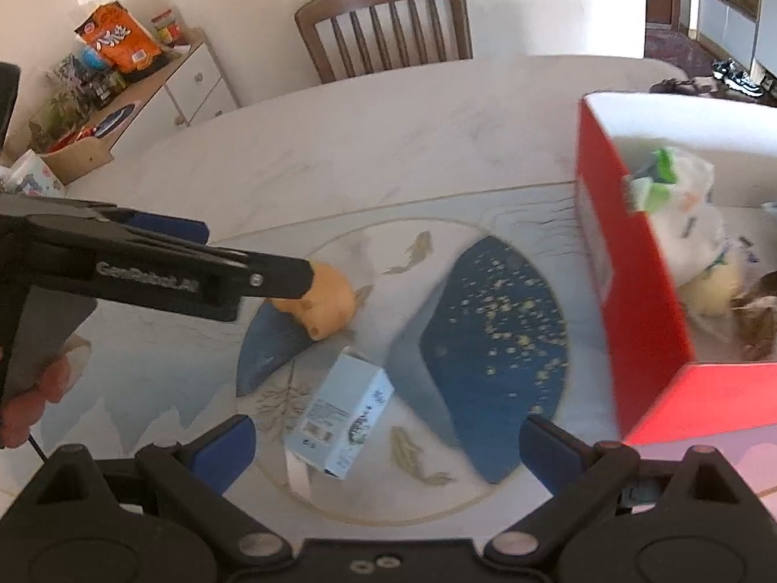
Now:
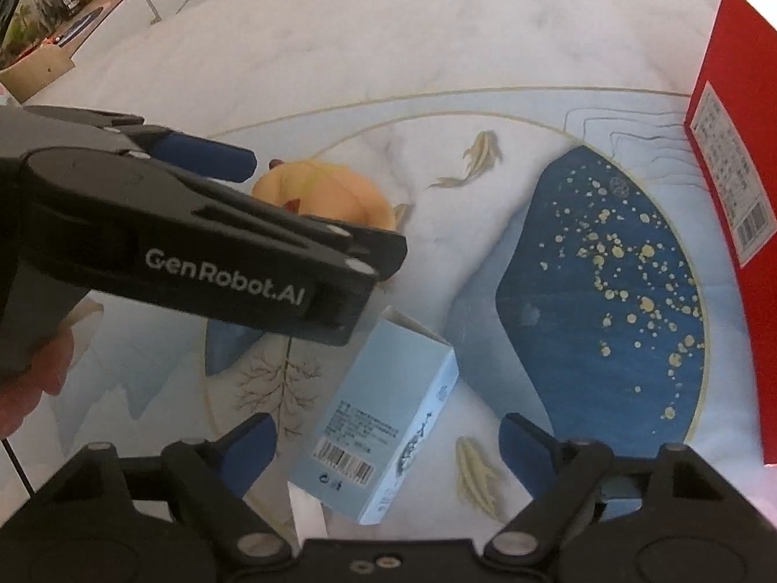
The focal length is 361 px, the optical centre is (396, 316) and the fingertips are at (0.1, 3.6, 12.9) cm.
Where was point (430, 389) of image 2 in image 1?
[367, 391]
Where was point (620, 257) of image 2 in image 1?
[507, 310]
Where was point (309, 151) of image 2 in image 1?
[306, 249]
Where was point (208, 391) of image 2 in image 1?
[237, 406]
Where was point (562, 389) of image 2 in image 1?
[460, 396]
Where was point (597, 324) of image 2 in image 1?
[486, 355]
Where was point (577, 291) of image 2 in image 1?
[474, 334]
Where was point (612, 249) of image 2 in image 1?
[502, 306]
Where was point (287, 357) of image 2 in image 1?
[289, 384]
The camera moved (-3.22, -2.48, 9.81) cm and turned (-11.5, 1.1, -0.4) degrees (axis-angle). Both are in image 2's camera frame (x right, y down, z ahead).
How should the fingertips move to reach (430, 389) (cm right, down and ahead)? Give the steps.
In image 1: (367, 391)
Lens distortion: small
Corrected for the turn = (367, 391) rotated by (11.5, -1.1, 0.4) degrees = (360, 317)
Shift in y = 317 - 389 = -72 px
Pixels from centre = 317 - 316 = 1 px
Depth = (focal length * move down - pixels from centre * move ahead) / shift = (361 * (-2.48) - 1 * 9.81) / (-72) = (-895.28 - 9.81) / (-72) = -905.09 / (-72) = 12.6 cm
Right of the camera = (x - centre x) * depth / focal length = (430 - 396) * 12.6 / 361 = 1.2 cm
Down from the camera = (y - centre y) * depth / focal length = (389 - 316) * 12.6 / 361 = 2.5 cm
Offset = (right, down, depth) - fingertips = (1.2, 2.5, 12.6) - (0.1, 3.6, 12.9) = (1.1, -1.1, -0.3) cm
If I closed now, would that point be between the fingertips? maybe
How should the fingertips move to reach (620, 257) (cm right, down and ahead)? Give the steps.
In image 1: (507, 310)
Lens distortion: too large to triangulate
Estimated depth ~ 14.7 cm
Right of the camera ~ 10.7 cm
Down from the camera ~ -2.8 cm
Offset = (right, down, depth) - fingertips = (10.7, -2.8, 14.7) - (0.1, 3.6, 12.9) = (10.6, -6.4, 1.8) cm
If I closed now, would that point be between the fingertips? no
